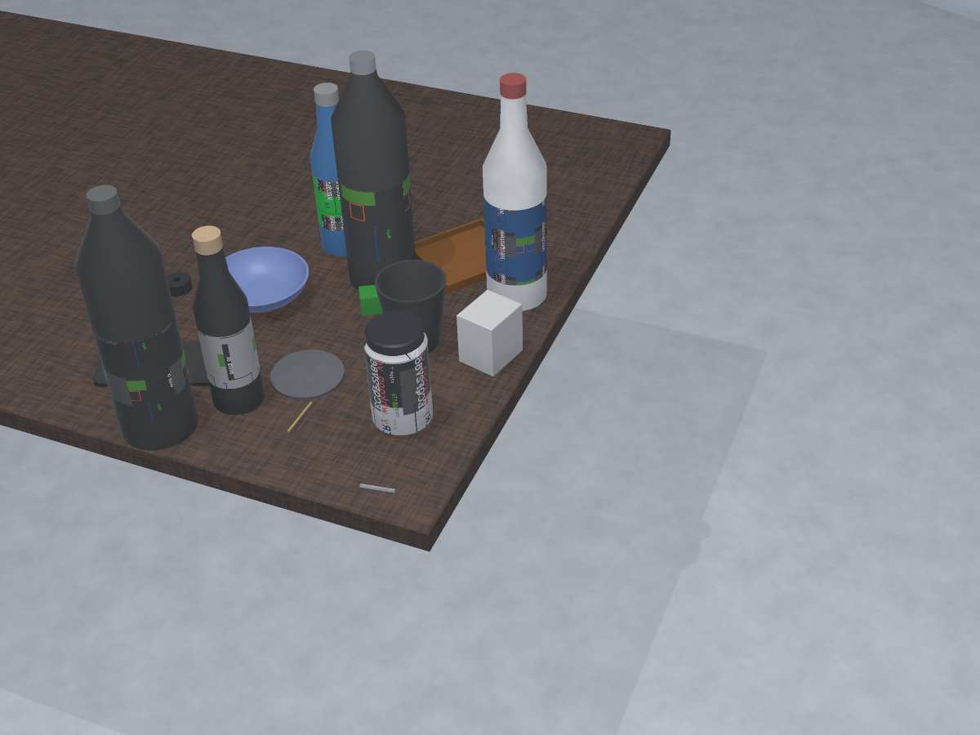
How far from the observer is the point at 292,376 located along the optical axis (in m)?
1.582

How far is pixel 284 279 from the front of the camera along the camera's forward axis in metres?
1.729

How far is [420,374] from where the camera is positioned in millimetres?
1454

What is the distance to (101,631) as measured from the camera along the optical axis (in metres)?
2.123

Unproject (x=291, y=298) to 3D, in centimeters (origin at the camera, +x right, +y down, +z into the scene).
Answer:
(-24.6, -8.6, 166.5)

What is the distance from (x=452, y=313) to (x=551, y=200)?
0.933 feet

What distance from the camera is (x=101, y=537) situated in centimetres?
227.9

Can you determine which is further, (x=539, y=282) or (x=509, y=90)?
(x=539, y=282)

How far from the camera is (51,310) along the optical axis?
170.2 cm

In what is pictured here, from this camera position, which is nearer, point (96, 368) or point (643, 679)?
point (96, 368)

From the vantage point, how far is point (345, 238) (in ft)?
5.518

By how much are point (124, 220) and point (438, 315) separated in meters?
0.397

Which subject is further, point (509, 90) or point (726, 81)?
point (726, 81)

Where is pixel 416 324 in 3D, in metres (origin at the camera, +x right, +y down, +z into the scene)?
(-0.080, -0.046, 1.445)

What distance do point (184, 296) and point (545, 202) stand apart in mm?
485

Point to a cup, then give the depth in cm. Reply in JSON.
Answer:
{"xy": [414, 287], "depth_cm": 162.5}

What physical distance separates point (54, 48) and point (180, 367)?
1.046 metres

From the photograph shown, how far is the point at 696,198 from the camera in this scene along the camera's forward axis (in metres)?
3.026
